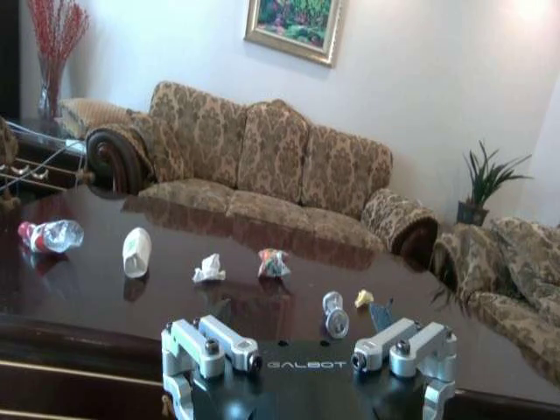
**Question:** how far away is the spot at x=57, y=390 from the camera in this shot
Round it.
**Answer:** About 61 centimeters

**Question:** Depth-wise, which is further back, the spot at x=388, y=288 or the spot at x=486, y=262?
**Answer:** The spot at x=486, y=262

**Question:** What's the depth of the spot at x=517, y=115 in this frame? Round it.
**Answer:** About 284 centimeters

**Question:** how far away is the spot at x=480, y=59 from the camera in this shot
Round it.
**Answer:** About 272 centimeters

